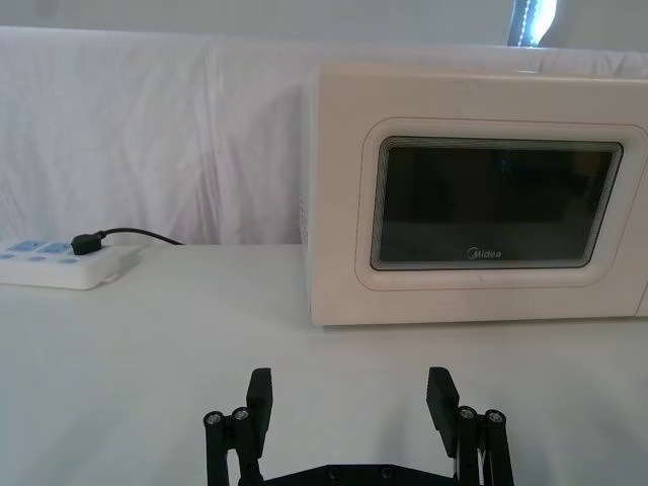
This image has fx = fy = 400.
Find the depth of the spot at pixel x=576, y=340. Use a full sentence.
By my estimate, the spot at pixel x=576, y=340 is 399mm from the camera.

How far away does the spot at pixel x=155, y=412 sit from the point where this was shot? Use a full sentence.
The distance between the lens and the spot at pixel x=155, y=412 is 301mm.

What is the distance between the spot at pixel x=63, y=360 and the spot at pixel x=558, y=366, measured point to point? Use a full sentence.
The real-world distance between the spot at pixel x=63, y=360 and the spot at pixel x=558, y=366 is approximately 446mm.

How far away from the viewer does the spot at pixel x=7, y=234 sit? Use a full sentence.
The scene depth at the spot at pixel x=7, y=234 is 645mm.

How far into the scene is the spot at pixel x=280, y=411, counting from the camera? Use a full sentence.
The estimated depth of the spot at pixel x=280, y=411 from the camera is 304mm.

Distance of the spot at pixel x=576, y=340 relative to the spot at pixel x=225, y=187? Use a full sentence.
From the spot at pixel x=225, y=187 to the spot at pixel x=576, y=340 it is 524mm.

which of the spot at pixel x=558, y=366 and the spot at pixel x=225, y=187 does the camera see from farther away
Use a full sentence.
Between the spot at pixel x=558, y=366 and the spot at pixel x=225, y=187, the greater distance from the camera belongs to the spot at pixel x=225, y=187.

